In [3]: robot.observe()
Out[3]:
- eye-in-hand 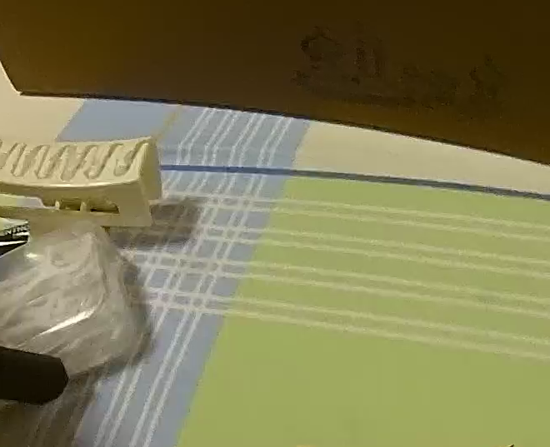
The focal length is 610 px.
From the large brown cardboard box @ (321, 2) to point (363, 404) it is 15 cm.
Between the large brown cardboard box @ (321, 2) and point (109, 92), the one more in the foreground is the large brown cardboard box @ (321, 2).
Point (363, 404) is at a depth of 19 cm.
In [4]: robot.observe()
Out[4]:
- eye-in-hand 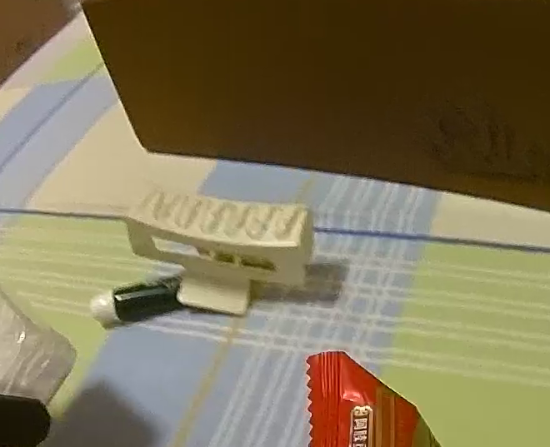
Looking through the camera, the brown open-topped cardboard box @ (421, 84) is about 28 cm away.
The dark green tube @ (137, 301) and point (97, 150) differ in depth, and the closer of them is the dark green tube @ (137, 301).
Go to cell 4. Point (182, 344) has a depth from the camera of 29 cm.
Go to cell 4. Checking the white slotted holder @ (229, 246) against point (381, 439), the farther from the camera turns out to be the white slotted holder @ (229, 246).
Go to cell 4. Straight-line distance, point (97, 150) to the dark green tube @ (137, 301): 18 cm.
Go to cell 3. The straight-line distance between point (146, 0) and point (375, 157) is 13 cm.
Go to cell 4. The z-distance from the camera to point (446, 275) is 28 cm.
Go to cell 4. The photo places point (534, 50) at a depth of 24 cm.
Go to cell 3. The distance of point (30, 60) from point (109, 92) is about 6 cm.
